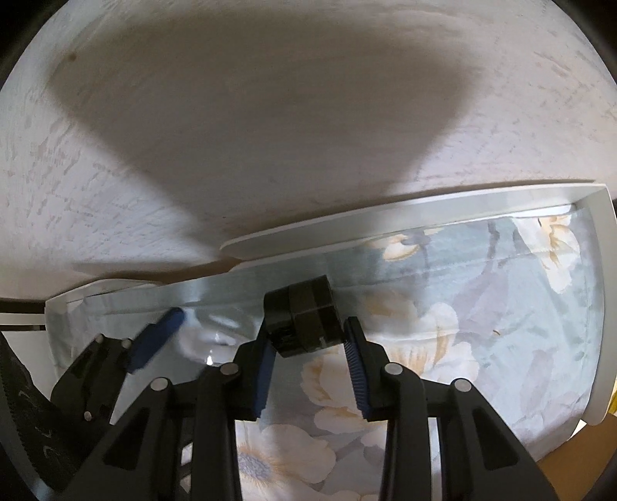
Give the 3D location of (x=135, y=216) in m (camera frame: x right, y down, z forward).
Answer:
(-0.111, -0.030, 0.119)

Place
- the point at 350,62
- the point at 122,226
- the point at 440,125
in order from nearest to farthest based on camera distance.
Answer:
the point at 350,62, the point at 440,125, the point at 122,226

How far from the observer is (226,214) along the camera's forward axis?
0.368 feet

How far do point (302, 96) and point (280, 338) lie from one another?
10.2 centimetres

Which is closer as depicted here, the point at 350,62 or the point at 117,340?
the point at 350,62

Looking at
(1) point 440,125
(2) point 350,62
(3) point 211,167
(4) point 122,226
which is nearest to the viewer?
(2) point 350,62

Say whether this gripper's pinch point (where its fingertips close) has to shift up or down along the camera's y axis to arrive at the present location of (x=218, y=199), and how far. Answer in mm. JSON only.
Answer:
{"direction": "up", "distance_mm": 69}

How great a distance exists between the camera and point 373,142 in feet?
0.29

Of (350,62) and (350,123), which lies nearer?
(350,62)

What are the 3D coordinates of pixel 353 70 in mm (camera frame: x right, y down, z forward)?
(16, -70, 64)

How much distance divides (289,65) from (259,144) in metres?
0.04

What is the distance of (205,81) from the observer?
0.211 ft

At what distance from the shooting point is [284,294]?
0.11m

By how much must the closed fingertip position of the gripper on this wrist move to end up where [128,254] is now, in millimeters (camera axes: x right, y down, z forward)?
(-130, -43, 5)

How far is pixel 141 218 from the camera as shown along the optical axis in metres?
0.12

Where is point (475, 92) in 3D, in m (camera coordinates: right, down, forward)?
(0.071, -0.072, 0.061)

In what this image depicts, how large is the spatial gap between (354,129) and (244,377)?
10.6 centimetres

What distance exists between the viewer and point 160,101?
2.69 inches

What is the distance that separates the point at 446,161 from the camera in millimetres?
86

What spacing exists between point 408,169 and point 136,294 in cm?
18.8

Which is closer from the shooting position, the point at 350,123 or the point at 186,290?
the point at 350,123

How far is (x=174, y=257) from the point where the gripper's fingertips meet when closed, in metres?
0.09

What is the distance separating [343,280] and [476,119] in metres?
0.10

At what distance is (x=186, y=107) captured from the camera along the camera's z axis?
7.5 cm

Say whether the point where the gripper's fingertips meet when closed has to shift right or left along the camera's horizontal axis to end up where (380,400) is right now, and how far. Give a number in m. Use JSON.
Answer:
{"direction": "right", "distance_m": 0.022}

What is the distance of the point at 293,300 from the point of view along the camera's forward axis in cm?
10.4
